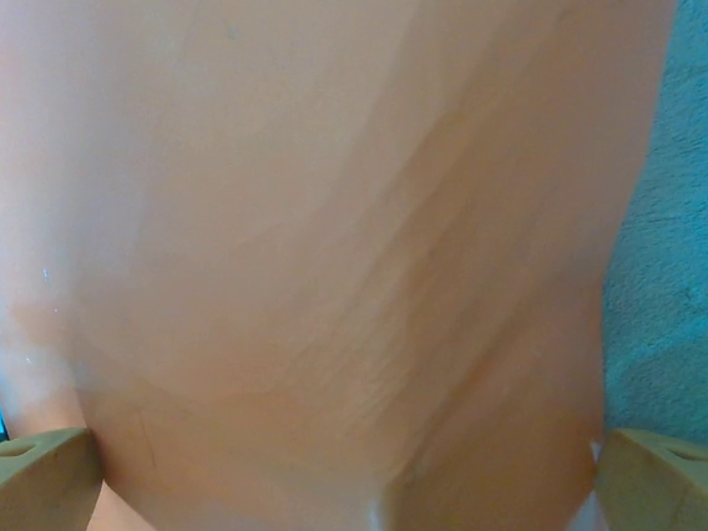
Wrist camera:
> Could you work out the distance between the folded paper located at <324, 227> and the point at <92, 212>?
About 4.3 cm.
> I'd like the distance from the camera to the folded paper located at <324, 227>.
About 4.2 cm.
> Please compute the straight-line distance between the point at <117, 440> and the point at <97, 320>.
About 2.5 cm.
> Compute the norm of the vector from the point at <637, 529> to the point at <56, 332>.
About 10.9 cm.
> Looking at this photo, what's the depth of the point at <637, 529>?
About 8.2 cm.
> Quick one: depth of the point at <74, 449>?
About 8.5 cm.
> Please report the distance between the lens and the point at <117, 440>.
About 8.5 cm.
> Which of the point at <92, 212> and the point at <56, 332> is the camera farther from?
The point at <56, 332>.
